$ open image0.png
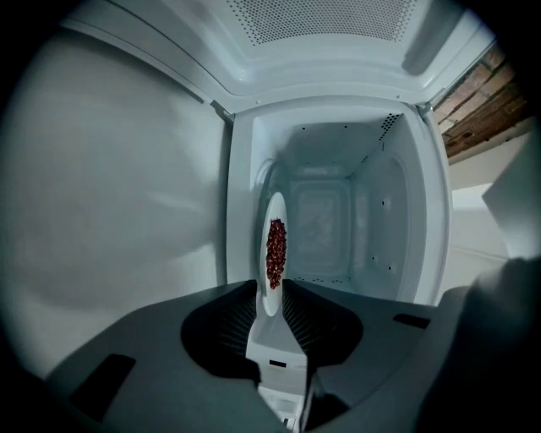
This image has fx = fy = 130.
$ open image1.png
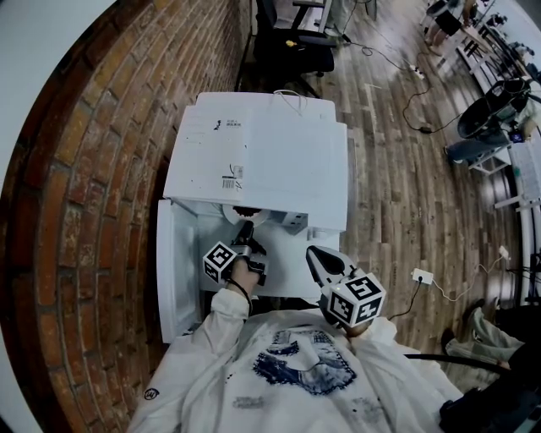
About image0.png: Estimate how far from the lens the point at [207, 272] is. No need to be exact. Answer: 5 inches
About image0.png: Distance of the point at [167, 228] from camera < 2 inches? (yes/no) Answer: no
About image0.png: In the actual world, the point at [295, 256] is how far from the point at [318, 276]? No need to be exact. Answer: 3 inches
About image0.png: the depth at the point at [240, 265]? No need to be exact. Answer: 5 inches
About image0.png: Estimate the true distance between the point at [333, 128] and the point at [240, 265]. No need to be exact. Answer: 8 inches
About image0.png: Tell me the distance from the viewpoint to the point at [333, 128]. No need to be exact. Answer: 6 inches
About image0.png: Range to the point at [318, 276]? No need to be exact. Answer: 13 inches
